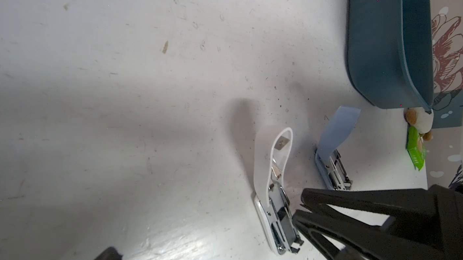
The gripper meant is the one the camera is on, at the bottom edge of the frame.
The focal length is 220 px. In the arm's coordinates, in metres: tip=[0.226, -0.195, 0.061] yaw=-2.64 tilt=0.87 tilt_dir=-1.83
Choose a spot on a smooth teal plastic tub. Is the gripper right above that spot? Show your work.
Smooth teal plastic tub: pixel (389, 37)
Spot straight below the gripper: (170, 230)
Gap right in the picture ≈ 0.235 m
Gap up in the picture ≈ 0.170 m
Picture right, in the arm's axes = (cos(yaw), sin(yaw)) = (cos(-2.64), sin(-2.64)) = (-0.877, -0.481)
Picture up, in the arm's axes = (-sin(yaw), cos(yaw)) = (0.481, -0.877)
Move = gap right · picture right + gap up · picture up = 0.235 · (-0.877, -0.481) + 0.170 · (0.481, -0.877) = (-0.124, -0.262) m
Goal = tip + move = (0.226, -0.195) + (-0.124, -0.262) = (0.102, -0.457) m
Distance to move = √((-0.124)² + (-0.262)²) = 0.290 m
Lined up (within 0.02 m)? 0.290 ≥ 0.02, so no
